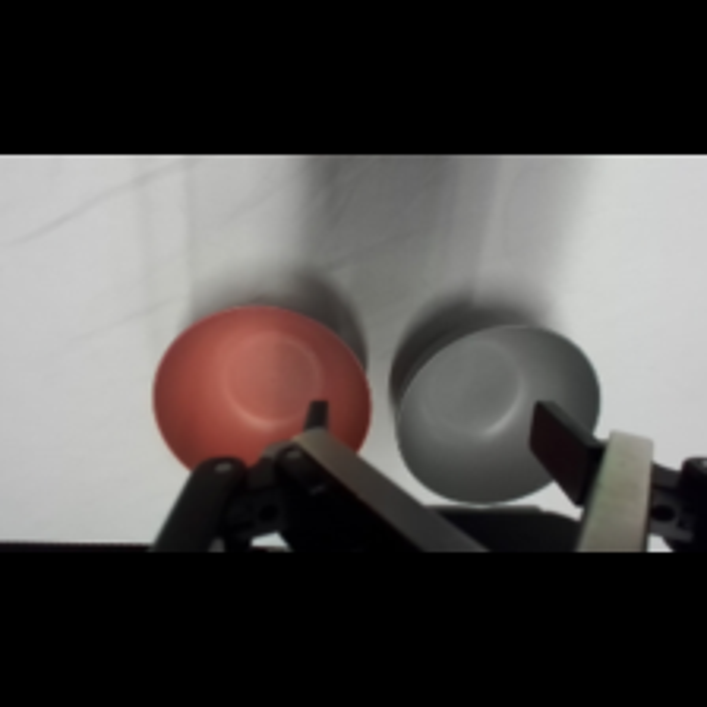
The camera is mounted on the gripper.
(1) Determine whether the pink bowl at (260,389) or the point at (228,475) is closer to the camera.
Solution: The point at (228,475).
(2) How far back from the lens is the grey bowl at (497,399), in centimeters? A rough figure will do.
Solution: 38 centimeters.
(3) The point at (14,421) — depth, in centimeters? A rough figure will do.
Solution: 36 centimeters.
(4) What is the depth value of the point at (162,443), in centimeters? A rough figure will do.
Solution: 38 centimeters.
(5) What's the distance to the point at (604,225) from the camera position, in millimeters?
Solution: 333 millimeters.
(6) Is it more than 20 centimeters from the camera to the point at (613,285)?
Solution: Yes.
